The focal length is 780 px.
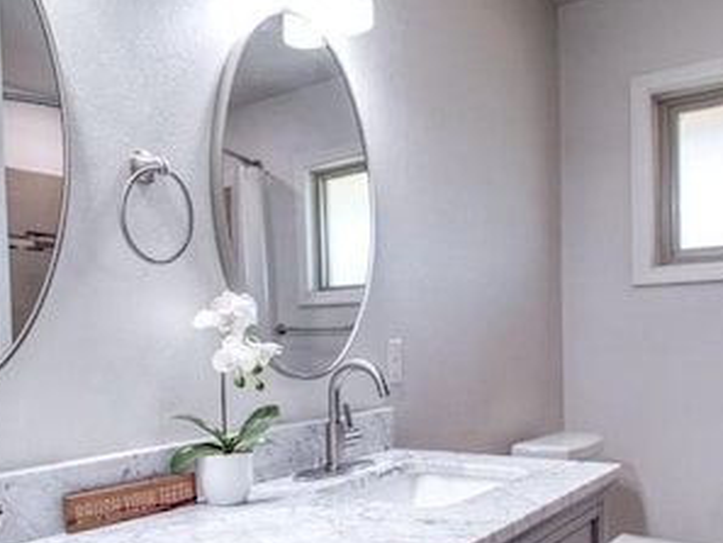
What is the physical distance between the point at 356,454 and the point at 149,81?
937 millimetres

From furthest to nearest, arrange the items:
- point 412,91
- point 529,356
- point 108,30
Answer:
point 529,356 > point 412,91 > point 108,30

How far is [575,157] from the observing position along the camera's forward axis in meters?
3.21

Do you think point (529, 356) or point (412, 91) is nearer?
point (412, 91)

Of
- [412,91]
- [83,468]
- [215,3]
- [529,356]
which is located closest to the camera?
[83,468]

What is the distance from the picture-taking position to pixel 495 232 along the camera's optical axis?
2667 mm

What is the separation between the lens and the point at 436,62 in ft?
7.88

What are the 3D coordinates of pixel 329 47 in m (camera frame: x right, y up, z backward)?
(-0.08, 0.51, -1.91)

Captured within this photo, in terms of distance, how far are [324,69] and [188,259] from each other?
0.66 meters

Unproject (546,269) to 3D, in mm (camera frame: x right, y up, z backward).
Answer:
(679, -8, -3037)

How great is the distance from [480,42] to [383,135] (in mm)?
750

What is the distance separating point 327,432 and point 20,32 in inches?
37.7

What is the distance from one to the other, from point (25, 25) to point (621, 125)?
8.00 feet

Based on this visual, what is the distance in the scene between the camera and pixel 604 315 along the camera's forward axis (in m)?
3.09

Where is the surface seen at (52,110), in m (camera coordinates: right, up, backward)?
(-0.49, 0.25, -1.22)

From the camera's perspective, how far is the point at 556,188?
3170mm

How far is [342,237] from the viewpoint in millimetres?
1888

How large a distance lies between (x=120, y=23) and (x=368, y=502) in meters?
0.95

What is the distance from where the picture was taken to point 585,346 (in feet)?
10.2

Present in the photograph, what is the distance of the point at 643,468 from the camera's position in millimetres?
2951

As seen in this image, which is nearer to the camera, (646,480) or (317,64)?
(317,64)

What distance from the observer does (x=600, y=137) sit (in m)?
3.17

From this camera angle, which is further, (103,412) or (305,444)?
(305,444)
